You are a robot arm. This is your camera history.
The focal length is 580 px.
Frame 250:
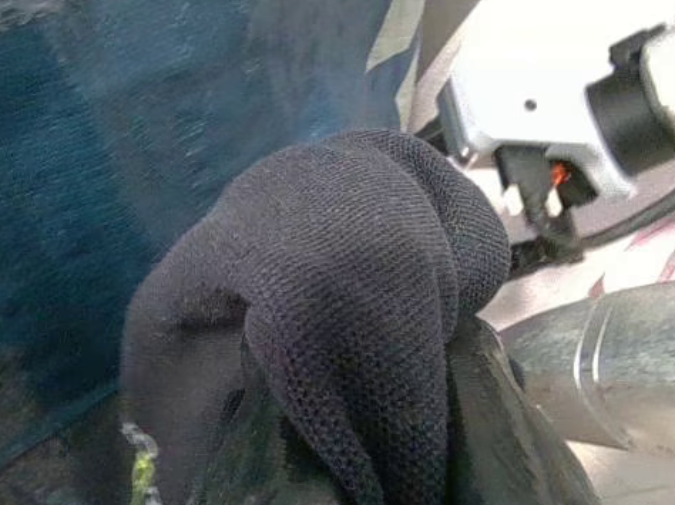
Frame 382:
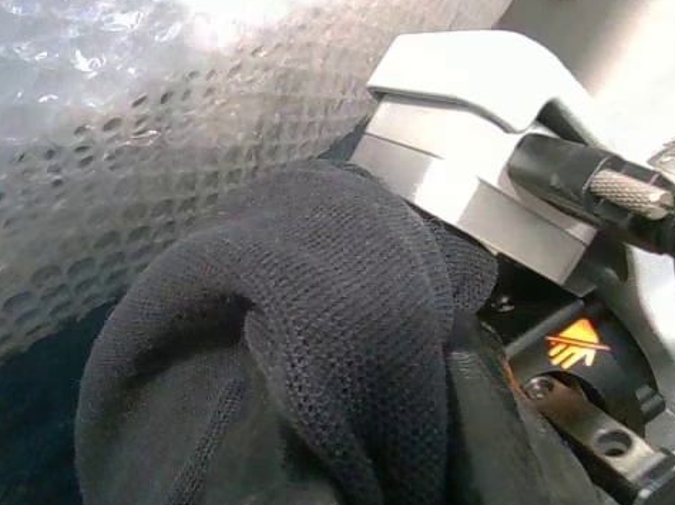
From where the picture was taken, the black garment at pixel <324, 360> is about 6.1 centimetres away.
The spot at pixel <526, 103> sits 9.4 centimetres from the camera.
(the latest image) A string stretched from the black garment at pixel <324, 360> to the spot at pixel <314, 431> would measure 0.7 centimetres.
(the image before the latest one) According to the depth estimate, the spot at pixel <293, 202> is 7.5 centimetres from the camera.
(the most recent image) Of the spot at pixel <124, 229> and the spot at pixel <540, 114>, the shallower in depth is the spot at pixel <540, 114>.
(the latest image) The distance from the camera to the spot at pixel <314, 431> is 5.9 centimetres.
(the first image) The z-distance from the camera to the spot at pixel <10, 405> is 24.4 centimetres.
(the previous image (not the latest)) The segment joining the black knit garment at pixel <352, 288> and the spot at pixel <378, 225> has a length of 1.0 centimetres.
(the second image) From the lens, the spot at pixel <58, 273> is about 14.3 centimetres away.
